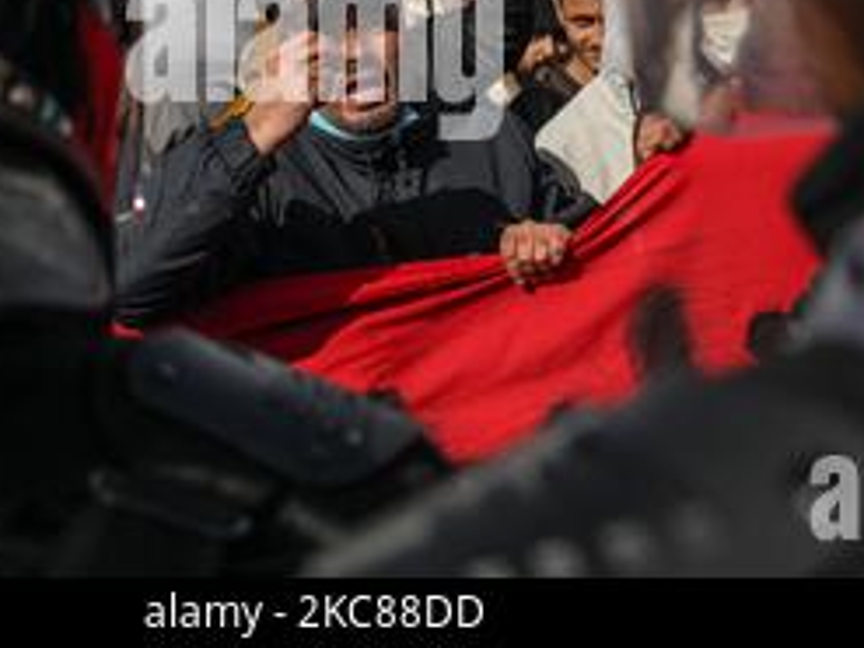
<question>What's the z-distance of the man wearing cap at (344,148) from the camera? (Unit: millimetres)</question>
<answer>3437 mm.</answer>
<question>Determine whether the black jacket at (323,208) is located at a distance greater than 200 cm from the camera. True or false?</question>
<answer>True.</answer>
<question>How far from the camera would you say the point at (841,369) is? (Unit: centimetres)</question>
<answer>144.1 cm.</answer>
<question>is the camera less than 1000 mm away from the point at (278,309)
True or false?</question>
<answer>False.</answer>
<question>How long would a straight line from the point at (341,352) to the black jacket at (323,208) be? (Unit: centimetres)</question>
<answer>21.9 cm.</answer>
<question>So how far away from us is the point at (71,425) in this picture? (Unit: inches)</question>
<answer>72.2 in.</answer>
